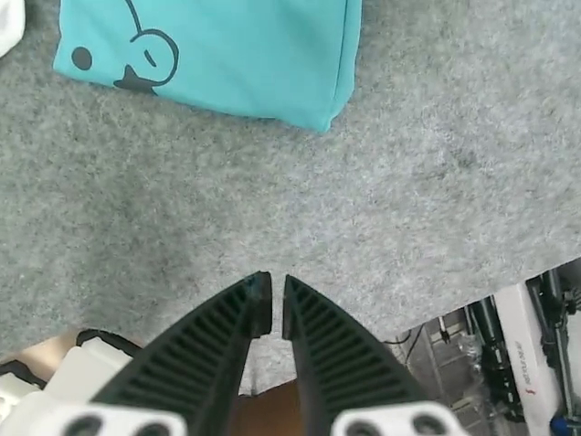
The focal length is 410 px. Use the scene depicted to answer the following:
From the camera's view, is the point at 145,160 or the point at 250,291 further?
the point at 145,160

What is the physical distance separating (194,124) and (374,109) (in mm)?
109

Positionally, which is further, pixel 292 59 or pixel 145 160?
pixel 145 160

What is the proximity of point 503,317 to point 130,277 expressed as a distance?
1180 millimetres

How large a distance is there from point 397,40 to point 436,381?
1.342 meters

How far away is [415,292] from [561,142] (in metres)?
0.144

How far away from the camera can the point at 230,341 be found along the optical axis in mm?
101

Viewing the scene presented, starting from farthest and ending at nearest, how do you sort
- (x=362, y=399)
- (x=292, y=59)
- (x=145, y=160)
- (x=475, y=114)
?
1. (x=475, y=114)
2. (x=145, y=160)
3. (x=292, y=59)
4. (x=362, y=399)

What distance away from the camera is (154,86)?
216 mm

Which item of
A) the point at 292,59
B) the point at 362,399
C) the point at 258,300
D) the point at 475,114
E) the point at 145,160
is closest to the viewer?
the point at 362,399

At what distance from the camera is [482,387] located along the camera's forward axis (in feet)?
4.482

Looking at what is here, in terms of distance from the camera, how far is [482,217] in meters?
0.284

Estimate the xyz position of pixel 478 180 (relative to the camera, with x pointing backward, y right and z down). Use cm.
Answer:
(-27.8, 12.7, -2.5)

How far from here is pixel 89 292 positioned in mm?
251

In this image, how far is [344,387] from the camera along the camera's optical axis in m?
0.086

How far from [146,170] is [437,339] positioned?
50.40 inches

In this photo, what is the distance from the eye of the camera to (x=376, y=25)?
0.798ft

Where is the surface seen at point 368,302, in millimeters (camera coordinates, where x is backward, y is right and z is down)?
(-285, 54, 58)

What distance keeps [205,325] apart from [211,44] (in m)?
0.161

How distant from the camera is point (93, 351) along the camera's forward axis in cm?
25.1

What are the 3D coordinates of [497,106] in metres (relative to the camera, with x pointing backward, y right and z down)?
(-0.268, 0.135, -0.073)

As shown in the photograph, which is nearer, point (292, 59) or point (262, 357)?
point (292, 59)

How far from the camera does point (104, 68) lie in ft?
0.694
